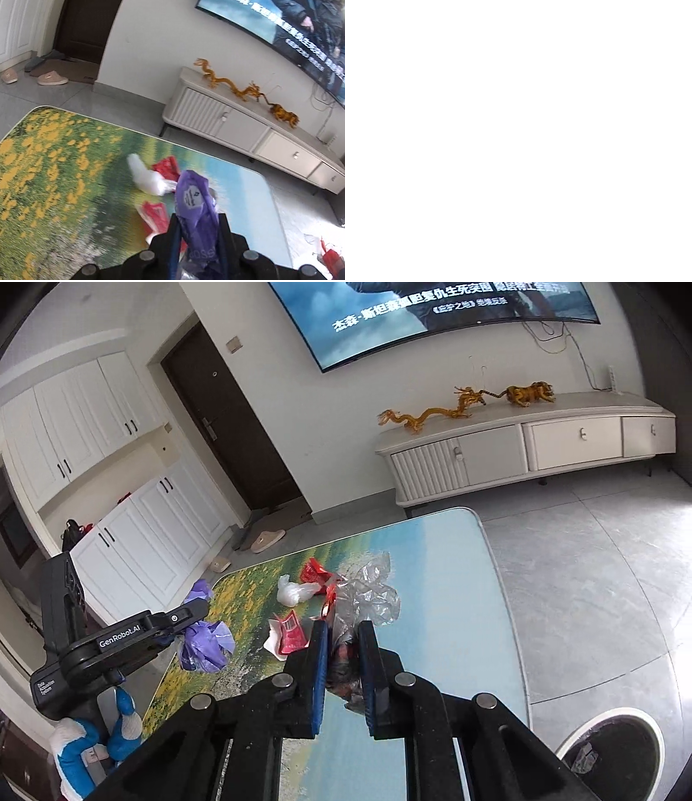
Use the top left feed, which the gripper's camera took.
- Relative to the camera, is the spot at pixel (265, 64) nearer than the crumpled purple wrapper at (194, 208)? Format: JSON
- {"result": false}
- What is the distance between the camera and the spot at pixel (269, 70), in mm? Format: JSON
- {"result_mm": 1159}
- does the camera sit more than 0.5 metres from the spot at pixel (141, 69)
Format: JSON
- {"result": true}
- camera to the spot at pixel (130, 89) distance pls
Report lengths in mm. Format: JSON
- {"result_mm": 1404}
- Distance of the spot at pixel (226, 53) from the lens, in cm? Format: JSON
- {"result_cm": 114.6}
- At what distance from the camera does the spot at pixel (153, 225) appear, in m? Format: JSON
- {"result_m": 0.225}
